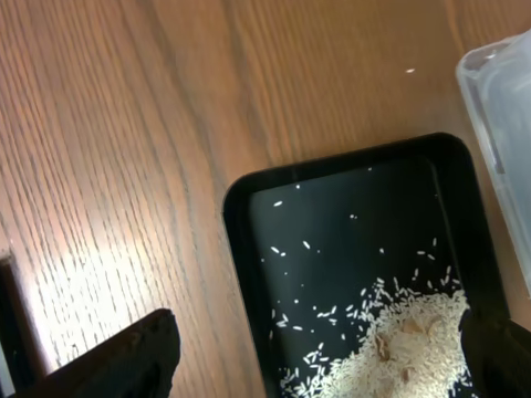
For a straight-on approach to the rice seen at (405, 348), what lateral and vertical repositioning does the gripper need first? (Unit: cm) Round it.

7 to the right and 16 down

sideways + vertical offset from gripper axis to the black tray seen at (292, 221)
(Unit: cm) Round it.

2 to the left and 7 down

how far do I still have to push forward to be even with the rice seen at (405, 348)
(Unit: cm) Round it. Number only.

13

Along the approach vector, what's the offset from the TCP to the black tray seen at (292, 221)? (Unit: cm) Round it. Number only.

17

